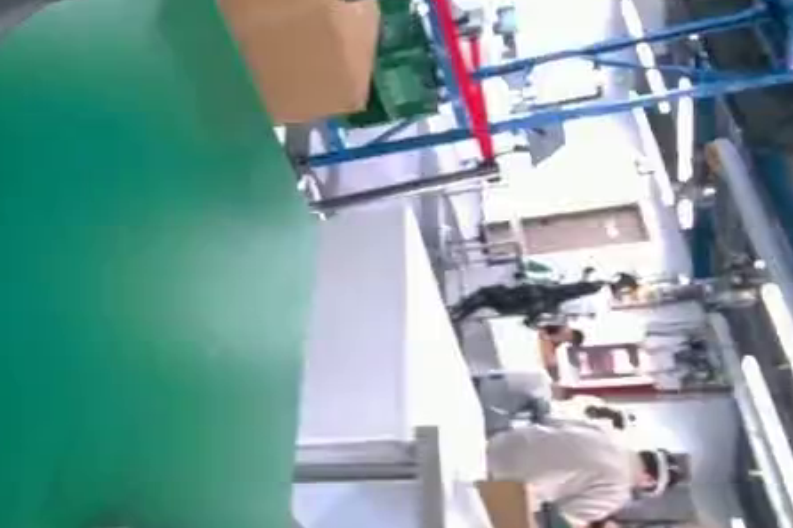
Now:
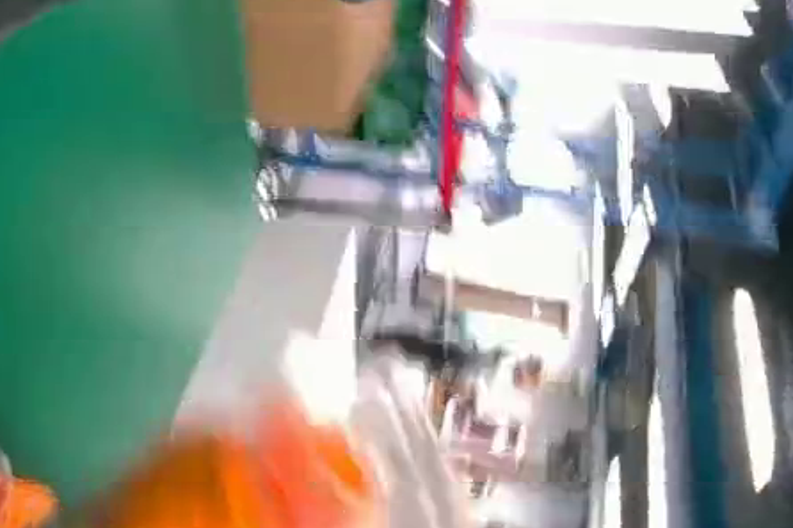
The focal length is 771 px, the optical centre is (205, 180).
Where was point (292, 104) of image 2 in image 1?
[307, 104]
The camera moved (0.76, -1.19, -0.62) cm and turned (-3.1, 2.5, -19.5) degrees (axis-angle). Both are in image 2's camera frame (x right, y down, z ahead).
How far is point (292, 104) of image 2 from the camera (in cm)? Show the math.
Same point in image 1: (307, 104)
Lens distortion: small
With the camera's turn undone = (307, 104) rotated by (3.1, -2.5, 19.5) degrees = (301, 96)
Parallax in x = 301 − 292 = 9 px, too small to triangulate
Depth by eye ≈ 87.1 cm
